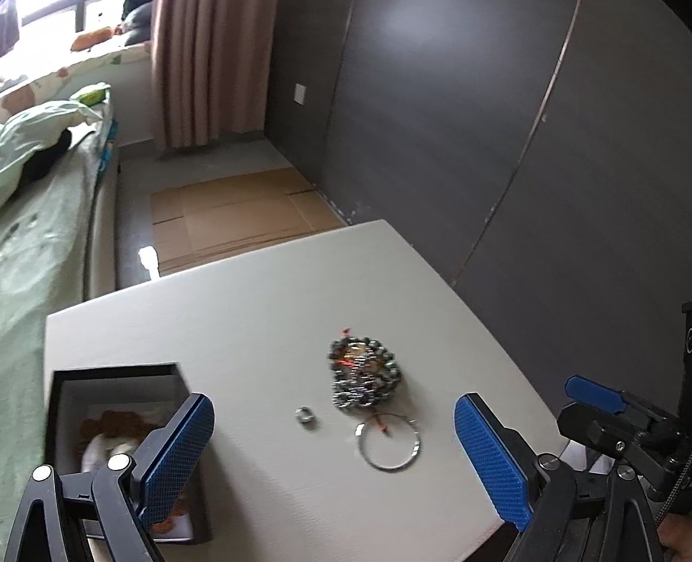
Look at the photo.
(1) How far is pixel (262, 434) from me, looking through this camera? Answer in cm.
Solution: 20.8
(2) Nearer to camera: pixel (545, 78), or pixel (333, 197)?
Solution: pixel (545, 78)
(3) How far is pixel (163, 436) from where the picture was taken? Answer in cm.
Solution: 7.2
(4) Give me the range from the camera to pixel (566, 299). Answer in cm.
Solution: 52.1
(5) Checking: how far is pixel (421, 561) from my camera right now? Answer in cm.
Solution: 15.2
(6) Pixel (566, 258) — depth? Answer in cm.
Solution: 50.7
